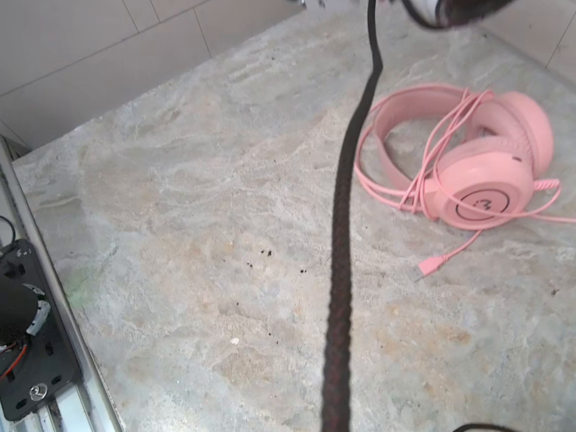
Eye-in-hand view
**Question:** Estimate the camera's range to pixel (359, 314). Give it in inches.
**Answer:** 13.8 in

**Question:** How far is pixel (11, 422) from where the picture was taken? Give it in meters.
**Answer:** 0.349 m

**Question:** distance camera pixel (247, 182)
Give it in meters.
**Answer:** 0.473 m

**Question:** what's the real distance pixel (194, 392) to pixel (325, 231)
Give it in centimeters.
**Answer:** 21.5 cm

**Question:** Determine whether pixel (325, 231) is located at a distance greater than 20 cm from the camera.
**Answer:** yes

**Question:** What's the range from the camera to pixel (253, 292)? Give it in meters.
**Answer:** 0.386 m

